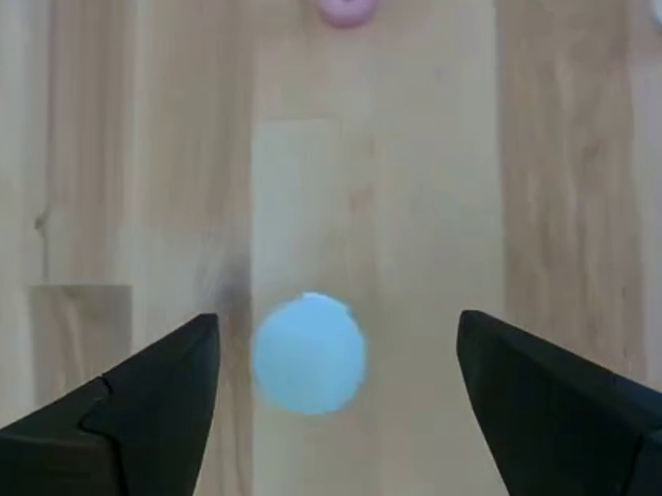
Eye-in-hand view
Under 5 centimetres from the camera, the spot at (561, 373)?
no
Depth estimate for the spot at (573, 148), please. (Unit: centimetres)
18.2 centimetres, roughly.
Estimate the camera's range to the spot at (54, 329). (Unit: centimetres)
Maybe 17.3 centimetres.
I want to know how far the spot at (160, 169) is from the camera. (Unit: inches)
I'd estimate 7.0 inches.
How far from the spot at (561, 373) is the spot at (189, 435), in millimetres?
approx 61 millimetres
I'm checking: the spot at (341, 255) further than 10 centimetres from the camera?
yes
